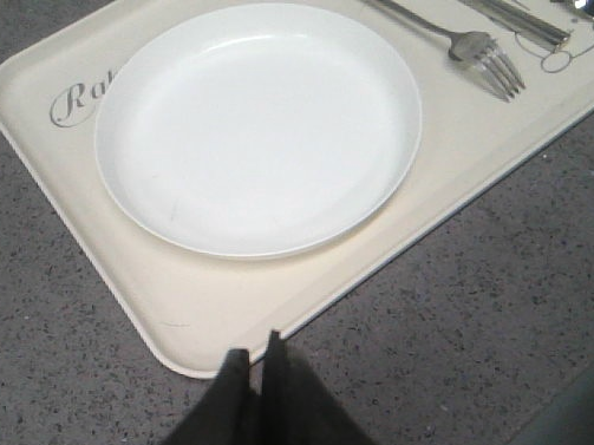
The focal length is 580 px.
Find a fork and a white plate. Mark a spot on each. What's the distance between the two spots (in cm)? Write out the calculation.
Fork: pixel (474, 47), depth ≈ 35.3 cm
White plate: pixel (259, 129), depth ≈ 34.2 cm
Offset in the image plane ≈ 14.0 cm
Depth offset = 35.3 - 34.2 = 1.1 cm
Total distance = √(offset in the image plane² + depth offset²) = √(14.0² + 1.1²) = 14.0 cm
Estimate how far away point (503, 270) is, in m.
0.286
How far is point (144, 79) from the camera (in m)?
0.357
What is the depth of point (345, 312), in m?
0.283
